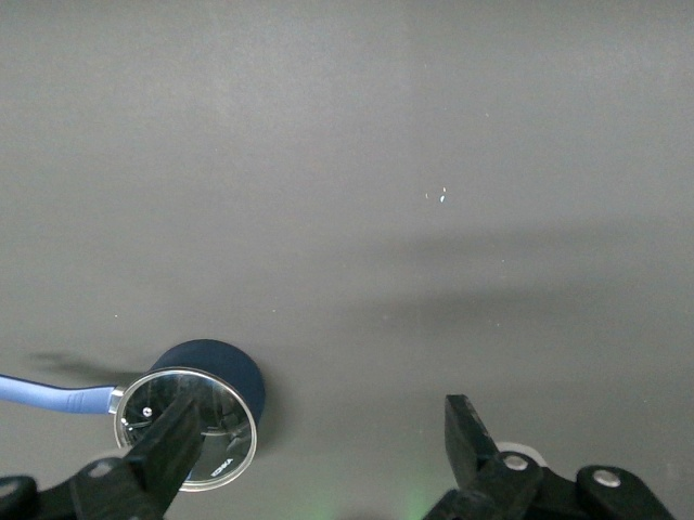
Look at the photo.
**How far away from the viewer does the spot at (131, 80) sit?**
469 millimeters.

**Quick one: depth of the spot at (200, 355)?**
529 millimeters.

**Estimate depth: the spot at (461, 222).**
508 millimeters.

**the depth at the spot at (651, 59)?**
452 millimeters.

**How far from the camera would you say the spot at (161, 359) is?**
554 millimeters.

